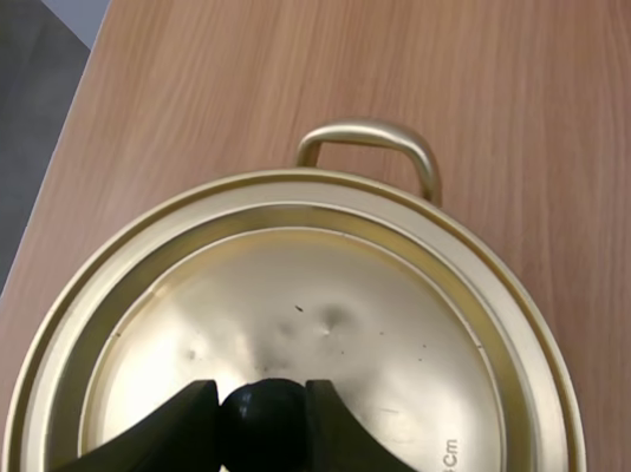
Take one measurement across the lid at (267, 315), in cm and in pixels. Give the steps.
True size ~ 14.8 cm
Edges: (67, 286), (562, 358)
Apparent size = sqrt((562 - 67)**2 + (358 - 286)**2) = 500 px
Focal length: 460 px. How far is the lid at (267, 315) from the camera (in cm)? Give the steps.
Depth = focal length * true size / apparent size = 460 * 14.8 / 500 = 13.6 cm
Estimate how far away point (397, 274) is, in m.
0.14
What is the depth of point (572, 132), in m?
0.22
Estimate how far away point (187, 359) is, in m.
0.14
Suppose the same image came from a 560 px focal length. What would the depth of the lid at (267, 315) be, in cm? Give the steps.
Depth = focal length * true size / apparent size = 560 * 14.8 / 500 = 16.6 cm
